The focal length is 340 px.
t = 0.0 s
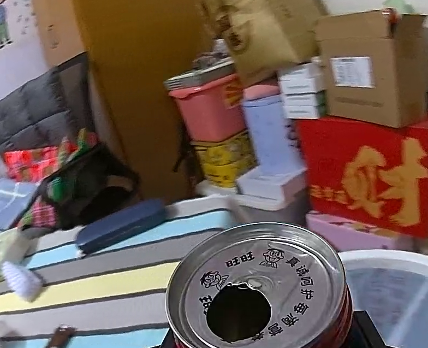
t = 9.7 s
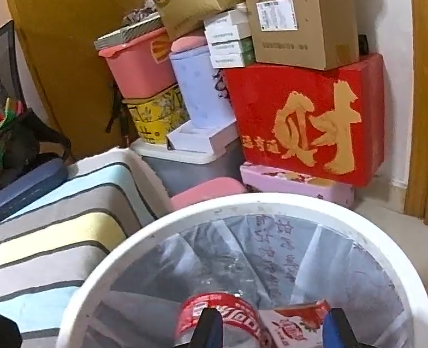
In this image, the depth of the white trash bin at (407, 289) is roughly 15.7 centimetres.
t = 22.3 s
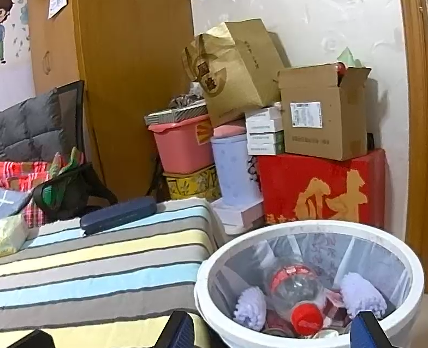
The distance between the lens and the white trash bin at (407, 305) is 23.5 centimetres.
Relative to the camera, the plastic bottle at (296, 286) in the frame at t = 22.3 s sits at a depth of 33.1 centimetres.
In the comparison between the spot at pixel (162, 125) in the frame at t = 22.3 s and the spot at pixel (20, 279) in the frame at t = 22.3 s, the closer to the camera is the spot at pixel (20, 279) in the frame at t = 22.3 s.
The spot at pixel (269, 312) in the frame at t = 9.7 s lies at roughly 24.0 centimetres from the camera.
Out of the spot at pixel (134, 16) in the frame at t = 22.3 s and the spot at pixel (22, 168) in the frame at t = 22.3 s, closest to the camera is the spot at pixel (22, 168) in the frame at t = 22.3 s.
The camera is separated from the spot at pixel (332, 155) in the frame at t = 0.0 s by 87.2 centimetres.
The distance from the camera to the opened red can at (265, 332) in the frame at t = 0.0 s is 6.8 centimetres.
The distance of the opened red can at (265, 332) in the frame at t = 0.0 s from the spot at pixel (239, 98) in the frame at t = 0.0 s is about 106.6 centimetres.
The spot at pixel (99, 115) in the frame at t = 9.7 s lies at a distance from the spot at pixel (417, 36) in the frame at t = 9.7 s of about 100.5 centimetres.
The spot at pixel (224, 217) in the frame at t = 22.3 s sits 116.6 centimetres from the camera.
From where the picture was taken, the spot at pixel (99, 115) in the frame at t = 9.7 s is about 115.0 centimetres away.
